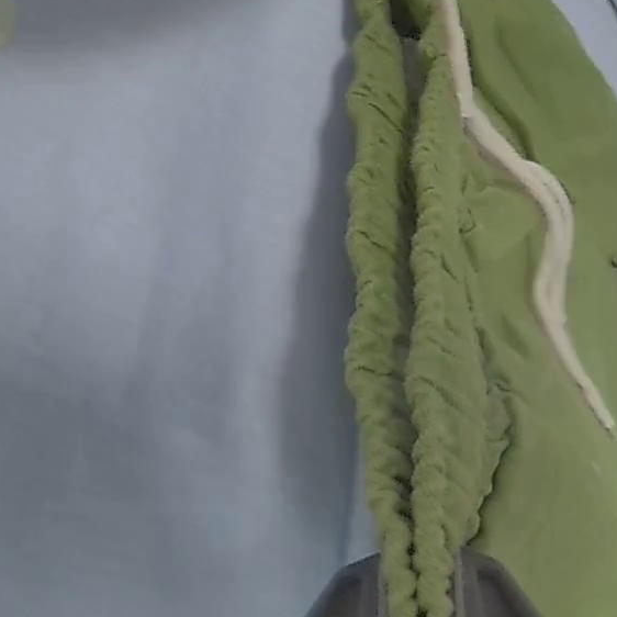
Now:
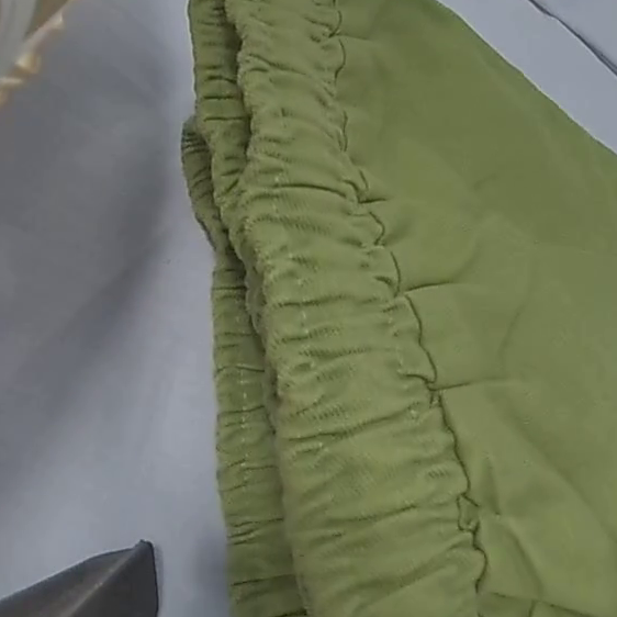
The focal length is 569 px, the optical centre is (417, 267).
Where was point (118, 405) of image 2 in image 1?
out of view
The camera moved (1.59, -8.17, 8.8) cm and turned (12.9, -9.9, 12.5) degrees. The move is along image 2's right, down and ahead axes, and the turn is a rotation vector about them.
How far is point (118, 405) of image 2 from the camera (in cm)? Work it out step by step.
In image 1: out of view, so can't triangulate
Depth ≈ 9.8 cm
